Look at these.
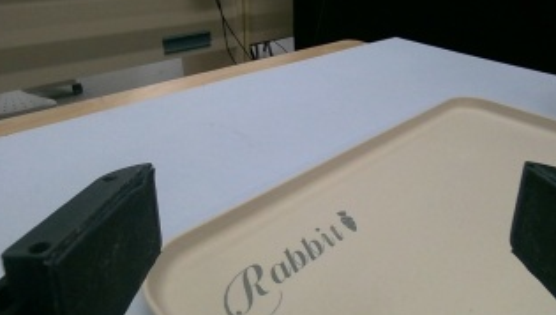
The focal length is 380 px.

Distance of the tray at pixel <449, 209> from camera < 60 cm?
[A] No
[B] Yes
[B] Yes
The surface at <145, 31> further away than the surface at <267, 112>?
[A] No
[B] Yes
[B] Yes
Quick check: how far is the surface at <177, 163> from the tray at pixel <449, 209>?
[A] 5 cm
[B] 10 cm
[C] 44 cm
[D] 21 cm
[D] 21 cm
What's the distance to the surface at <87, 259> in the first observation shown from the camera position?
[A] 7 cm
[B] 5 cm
[A] 7 cm
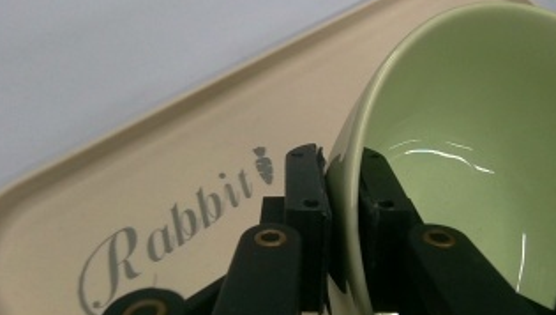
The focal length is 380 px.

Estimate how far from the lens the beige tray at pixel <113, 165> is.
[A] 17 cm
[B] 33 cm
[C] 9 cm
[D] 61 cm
[A] 17 cm
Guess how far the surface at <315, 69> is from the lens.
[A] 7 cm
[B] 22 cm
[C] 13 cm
[B] 22 cm
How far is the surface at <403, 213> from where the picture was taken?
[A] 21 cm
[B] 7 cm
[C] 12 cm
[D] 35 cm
[B] 7 cm
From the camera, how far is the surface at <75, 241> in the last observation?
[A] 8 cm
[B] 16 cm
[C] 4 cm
[B] 16 cm
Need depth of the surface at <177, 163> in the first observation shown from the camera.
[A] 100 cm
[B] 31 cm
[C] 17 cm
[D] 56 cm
[B] 31 cm
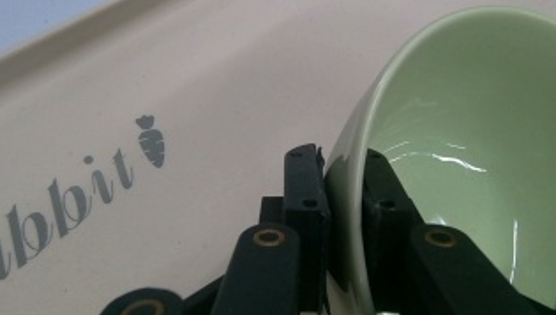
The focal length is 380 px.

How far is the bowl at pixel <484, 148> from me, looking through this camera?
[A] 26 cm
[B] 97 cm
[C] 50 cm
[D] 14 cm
[D] 14 cm
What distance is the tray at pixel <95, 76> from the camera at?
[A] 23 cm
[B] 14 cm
[B] 14 cm
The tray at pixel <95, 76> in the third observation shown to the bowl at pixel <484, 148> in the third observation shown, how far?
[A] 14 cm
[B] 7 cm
[A] 14 cm
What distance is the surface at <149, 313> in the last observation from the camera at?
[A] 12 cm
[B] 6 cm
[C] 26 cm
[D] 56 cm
[B] 6 cm
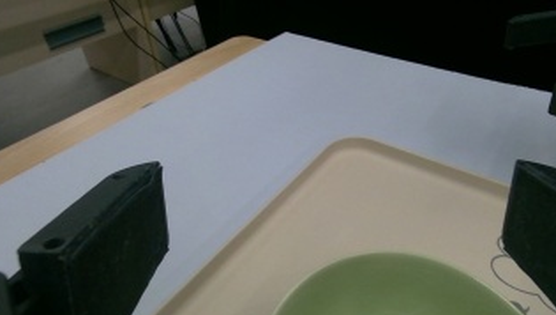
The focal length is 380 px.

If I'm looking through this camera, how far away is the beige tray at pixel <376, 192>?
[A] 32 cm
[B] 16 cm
[A] 32 cm
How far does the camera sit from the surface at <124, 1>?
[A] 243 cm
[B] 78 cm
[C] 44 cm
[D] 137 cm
[D] 137 cm
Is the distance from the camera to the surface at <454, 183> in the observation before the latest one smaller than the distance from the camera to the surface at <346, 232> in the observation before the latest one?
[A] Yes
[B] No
[B] No
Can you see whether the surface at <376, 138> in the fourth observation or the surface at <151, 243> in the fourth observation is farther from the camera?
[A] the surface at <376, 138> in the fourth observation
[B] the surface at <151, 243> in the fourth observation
[A] the surface at <376, 138> in the fourth observation
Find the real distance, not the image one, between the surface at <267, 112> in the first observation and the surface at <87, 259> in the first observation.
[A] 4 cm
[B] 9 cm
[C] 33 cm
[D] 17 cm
[C] 33 cm
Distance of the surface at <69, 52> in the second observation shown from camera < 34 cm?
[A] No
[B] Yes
[B] Yes
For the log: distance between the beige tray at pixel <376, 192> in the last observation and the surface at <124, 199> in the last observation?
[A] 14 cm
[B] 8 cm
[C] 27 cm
[C] 27 cm
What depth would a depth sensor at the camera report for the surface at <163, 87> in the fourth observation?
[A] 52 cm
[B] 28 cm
[A] 52 cm
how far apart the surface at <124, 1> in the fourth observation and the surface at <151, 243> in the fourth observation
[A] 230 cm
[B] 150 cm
[B] 150 cm
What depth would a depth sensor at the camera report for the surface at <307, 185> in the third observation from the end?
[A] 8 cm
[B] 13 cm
[A] 8 cm
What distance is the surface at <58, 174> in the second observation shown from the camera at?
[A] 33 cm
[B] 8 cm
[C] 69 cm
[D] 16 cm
[D] 16 cm
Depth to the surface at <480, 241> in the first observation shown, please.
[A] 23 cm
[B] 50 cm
[A] 23 cm
